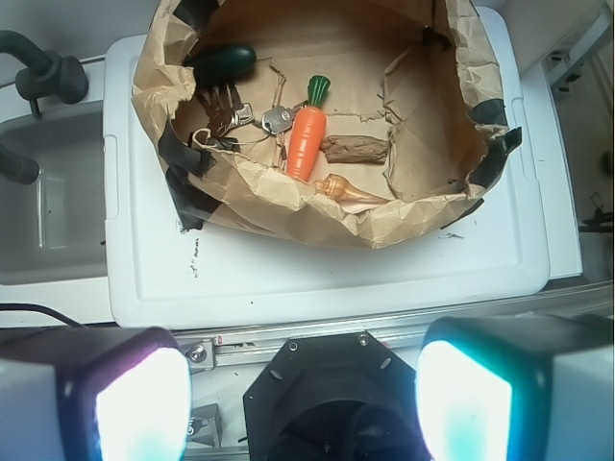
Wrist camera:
Looking at the spot at pixel column 169, row 317 and the spot at pixel column 472, row 66, the one further back is the spot at pixel column 169, row 317.
The depth of the spot at pixel column 209, row 122 is 30 centimeters.
Depth comparison of the spot at pixel column 369, row 15 and the spot at pixel column 87, row 63: the farther is the spot at pixel column 87, row 63.
From the spot at pixel column 87, row 63 to the spot at pixel column 75, row 300 it is 26 centimeters.
